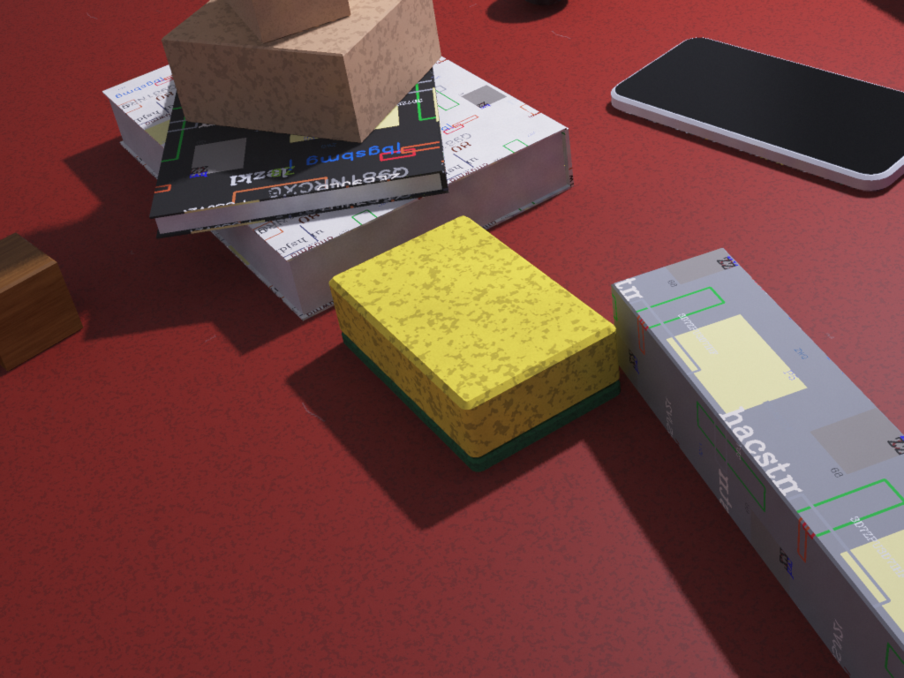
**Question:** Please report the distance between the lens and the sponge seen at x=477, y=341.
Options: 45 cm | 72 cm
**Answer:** 45 cm

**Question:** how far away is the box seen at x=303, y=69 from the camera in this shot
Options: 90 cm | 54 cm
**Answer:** 54 cm

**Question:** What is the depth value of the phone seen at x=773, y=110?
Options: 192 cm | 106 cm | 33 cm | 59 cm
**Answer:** 59 cm

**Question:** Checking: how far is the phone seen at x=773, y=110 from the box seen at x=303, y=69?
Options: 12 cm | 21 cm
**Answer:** 21 cm

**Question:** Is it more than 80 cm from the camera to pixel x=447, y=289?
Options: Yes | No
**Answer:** No

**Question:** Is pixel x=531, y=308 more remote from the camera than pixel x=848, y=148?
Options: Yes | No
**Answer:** No

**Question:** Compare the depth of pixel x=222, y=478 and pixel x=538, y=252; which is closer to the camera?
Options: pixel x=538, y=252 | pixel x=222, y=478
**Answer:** pixel x=222, y=478

